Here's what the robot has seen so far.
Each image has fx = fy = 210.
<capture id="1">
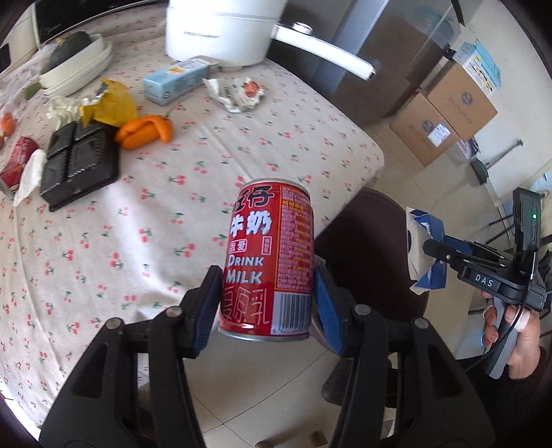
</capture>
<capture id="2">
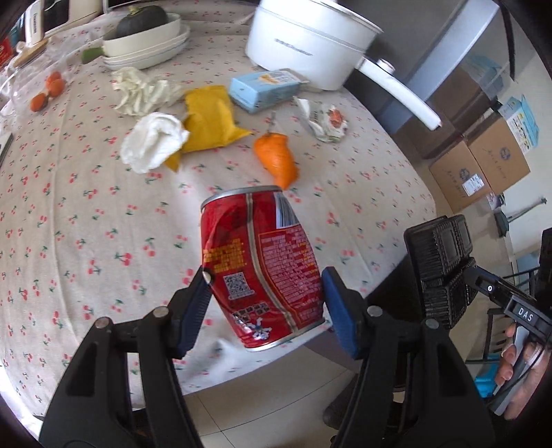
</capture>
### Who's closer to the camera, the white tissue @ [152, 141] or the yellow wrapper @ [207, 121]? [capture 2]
The white tissue is the nearer one.

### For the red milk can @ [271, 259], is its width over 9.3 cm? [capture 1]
no

